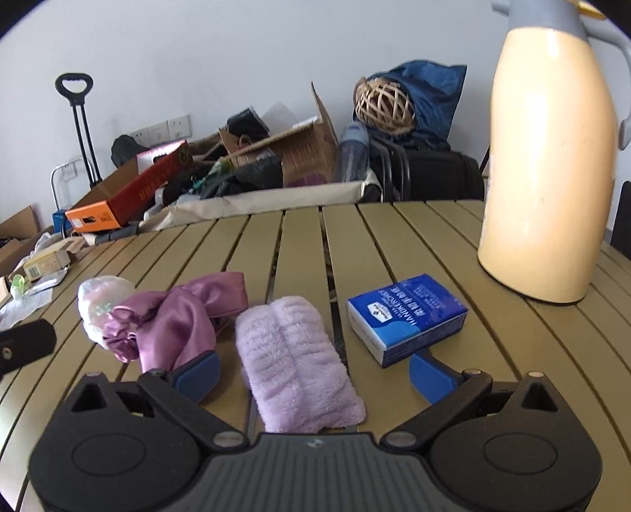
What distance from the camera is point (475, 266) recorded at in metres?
0.285

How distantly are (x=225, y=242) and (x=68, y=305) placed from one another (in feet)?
0.849

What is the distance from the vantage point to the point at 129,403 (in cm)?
7.5

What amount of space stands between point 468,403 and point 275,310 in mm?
140

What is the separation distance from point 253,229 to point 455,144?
89.9 centimetres

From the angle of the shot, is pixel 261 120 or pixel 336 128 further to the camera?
pixel 336 128

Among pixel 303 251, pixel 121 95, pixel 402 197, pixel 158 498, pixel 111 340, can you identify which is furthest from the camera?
pixel 121 95

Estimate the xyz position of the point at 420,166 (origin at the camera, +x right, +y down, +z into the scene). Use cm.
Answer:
(24.2, -27.5, 61.8)

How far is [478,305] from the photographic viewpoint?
0.231 meters

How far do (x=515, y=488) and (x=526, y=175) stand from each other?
24.3 cm

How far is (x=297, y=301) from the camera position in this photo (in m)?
0.195

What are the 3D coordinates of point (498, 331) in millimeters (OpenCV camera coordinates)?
(145, 37, 201)

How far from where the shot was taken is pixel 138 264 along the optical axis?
0.381 meters

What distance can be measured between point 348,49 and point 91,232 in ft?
3.178

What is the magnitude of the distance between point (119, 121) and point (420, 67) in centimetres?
110.5

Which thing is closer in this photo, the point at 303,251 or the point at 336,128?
the point at 303,251

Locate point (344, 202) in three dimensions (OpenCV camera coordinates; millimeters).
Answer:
(50, -149, 517)

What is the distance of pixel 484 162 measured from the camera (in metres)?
0.836

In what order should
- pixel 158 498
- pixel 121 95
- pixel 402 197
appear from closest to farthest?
pixel 158 498 → pixel 402 197 → pixel 121 95

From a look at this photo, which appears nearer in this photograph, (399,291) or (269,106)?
(399,291)

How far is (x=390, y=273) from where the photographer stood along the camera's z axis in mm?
293

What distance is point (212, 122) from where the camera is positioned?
884 millimetres

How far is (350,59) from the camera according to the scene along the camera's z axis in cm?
77.7
